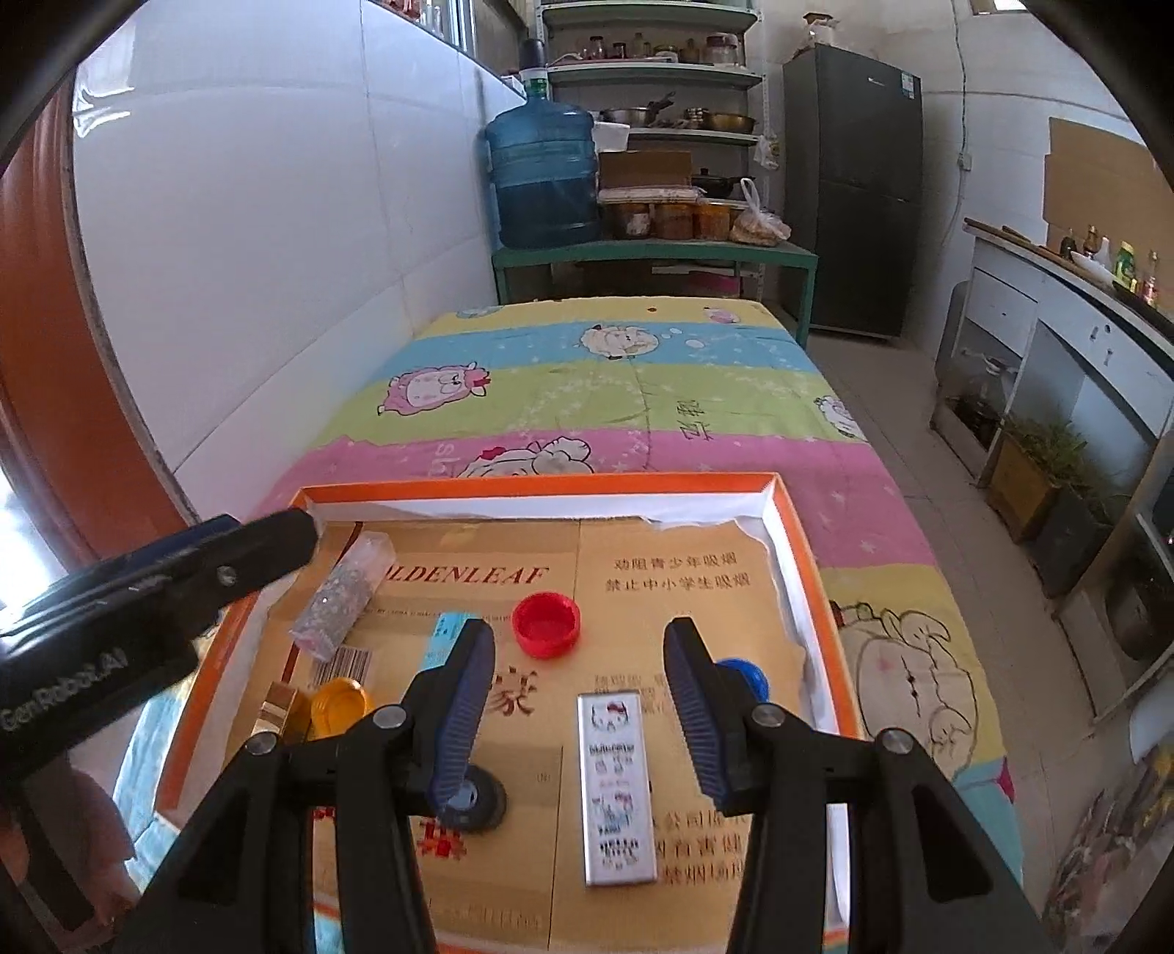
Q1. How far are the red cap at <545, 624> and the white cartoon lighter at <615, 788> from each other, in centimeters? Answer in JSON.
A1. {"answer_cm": 9}

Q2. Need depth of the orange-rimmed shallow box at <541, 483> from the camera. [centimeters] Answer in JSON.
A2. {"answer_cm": 25}

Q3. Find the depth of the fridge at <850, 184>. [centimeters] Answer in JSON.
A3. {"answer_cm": 132}

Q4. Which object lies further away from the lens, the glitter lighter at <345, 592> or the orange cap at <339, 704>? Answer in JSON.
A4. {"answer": "glitter lighter"}

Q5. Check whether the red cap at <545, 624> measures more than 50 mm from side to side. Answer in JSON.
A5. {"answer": false}

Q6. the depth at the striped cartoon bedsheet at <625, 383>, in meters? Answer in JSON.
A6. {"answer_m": 0.40}

